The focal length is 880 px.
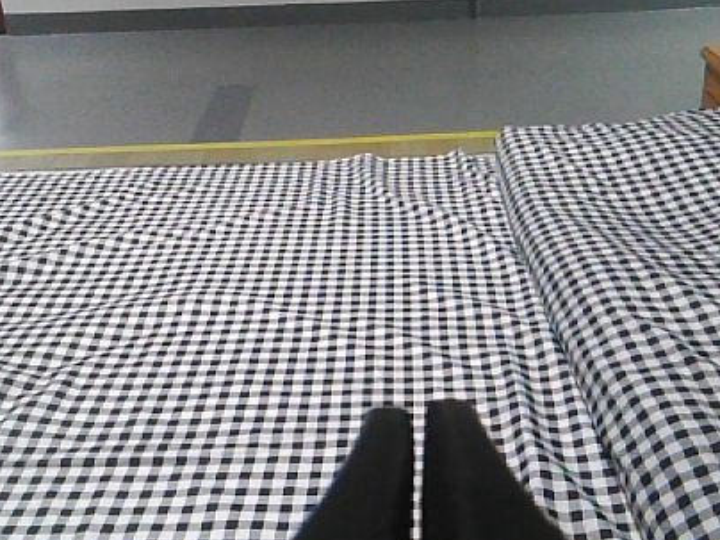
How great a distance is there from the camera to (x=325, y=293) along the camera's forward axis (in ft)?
3.543

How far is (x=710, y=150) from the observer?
3.903ft

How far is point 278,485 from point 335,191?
652 mm

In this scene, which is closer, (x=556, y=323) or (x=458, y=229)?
(x=556, y=323)

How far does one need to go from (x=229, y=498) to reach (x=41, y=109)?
122.50 inches

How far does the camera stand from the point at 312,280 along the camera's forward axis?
1109 millimetres

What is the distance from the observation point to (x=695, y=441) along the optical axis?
2.239 ft

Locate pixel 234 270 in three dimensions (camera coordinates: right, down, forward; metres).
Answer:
(-0.161, 0.000, 1.149)

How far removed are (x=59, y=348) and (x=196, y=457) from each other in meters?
0.276

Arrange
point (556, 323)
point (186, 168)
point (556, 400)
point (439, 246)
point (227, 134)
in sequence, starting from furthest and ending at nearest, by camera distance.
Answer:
1. point (227, 134)
2. point (186, 168)
3. point (439, 246)
4. point (556, 323)
5. point (556, 400)

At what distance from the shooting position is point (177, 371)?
95.7cm

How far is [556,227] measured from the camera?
1079 mm

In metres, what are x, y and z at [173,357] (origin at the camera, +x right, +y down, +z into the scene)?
(-0.202, 0.095, 0.980)

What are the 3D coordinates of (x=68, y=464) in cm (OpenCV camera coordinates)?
(-26.5, 17.8, 83.7)

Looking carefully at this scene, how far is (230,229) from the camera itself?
126.4cm

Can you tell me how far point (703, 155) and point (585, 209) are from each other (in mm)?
214

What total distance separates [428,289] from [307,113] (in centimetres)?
232.8

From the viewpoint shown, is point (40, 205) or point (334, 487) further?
point (40, 205)

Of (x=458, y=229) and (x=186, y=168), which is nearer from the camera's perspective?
(x=458, y=229)

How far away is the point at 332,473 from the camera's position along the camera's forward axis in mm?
796

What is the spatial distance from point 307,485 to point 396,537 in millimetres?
721

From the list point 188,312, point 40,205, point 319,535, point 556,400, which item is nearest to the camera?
point 319,535

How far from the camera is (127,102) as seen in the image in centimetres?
355.5
